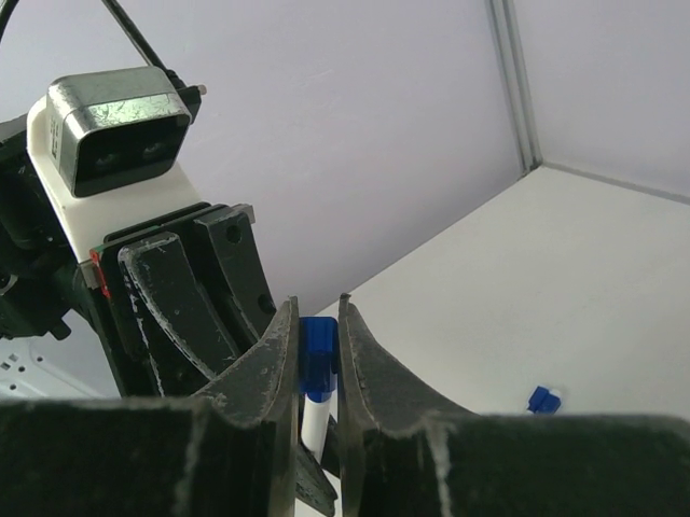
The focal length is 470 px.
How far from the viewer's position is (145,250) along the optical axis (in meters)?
0.165

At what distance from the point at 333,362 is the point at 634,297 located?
552 millimetres

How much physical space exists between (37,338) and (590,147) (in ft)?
2.733

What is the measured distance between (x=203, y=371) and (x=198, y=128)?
566 millimetres

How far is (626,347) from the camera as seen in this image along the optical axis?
0.515 m

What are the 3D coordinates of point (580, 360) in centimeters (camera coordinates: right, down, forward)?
(26.1, 11.3, 52.4)

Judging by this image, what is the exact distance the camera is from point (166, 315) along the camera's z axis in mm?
167

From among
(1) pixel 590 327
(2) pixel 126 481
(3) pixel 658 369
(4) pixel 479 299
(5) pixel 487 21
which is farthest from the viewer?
(5) pixel 487 21

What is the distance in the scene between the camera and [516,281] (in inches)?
25.62

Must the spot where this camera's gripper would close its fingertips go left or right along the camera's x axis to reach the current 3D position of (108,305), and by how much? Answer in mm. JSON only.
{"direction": "left", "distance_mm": 81}

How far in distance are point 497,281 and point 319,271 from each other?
32.0cm

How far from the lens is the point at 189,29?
24.16 inches

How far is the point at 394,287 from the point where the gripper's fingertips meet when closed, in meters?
0.600

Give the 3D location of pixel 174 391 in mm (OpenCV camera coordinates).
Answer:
(-71, 55, 190)

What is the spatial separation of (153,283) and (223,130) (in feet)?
1.859

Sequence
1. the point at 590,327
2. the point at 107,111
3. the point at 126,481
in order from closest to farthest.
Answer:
the point at 126,481, the point at 107,111, the point at 590,327

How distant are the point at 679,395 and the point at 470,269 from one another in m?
0.305

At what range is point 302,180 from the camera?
770 mm

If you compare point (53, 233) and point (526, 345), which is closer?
point (53, 233)

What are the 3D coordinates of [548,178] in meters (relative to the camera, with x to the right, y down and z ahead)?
(0.344, -0.137, 0.802)

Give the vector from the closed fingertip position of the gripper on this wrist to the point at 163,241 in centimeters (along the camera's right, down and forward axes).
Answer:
(-6.0, -2.3, 2.2)

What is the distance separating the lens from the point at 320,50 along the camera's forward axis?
70.4 cm

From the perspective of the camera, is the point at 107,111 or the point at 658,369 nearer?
the point at 107,111

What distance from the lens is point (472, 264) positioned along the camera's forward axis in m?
0.711

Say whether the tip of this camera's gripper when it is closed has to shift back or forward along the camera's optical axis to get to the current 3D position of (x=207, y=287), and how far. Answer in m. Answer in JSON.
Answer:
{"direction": "forward", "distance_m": 0.042}

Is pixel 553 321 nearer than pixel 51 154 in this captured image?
No

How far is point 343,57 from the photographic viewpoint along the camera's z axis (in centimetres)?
72.4
